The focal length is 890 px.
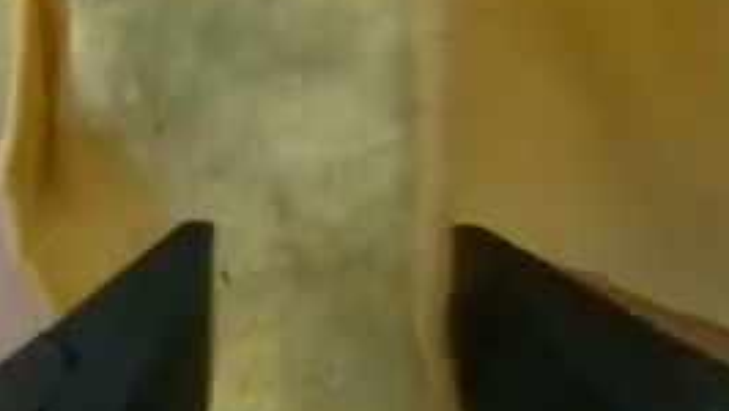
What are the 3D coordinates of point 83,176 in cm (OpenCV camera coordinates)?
(-3.7, -0.4, 11.2)

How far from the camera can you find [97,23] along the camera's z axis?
0.100 m

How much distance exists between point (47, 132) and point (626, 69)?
8.1 centimetres

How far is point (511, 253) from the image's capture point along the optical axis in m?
0.099

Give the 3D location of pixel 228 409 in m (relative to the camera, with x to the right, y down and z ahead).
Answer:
(-0.017, 0.025, 0.110)

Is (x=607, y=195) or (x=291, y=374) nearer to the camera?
(x=291, y=374)

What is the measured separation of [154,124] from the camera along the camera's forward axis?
0.105 m

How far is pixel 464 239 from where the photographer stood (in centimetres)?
10.3

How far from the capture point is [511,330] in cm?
8.8

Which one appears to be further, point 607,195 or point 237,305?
point 607,195

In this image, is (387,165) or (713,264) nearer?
(387,165)

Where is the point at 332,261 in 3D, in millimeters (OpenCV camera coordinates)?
(-4, 6, 100)

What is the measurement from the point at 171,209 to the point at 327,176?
2.3 centimetres

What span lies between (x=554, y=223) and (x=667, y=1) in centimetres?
3.7

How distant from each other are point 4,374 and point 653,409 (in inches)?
1.90

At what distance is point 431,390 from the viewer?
0.338ft

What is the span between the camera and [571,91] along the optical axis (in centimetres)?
13.1

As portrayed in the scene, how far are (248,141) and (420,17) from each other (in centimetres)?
2.4

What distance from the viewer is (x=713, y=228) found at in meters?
0.141

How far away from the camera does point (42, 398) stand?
2.51 inches

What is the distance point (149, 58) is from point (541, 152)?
0.203 ft
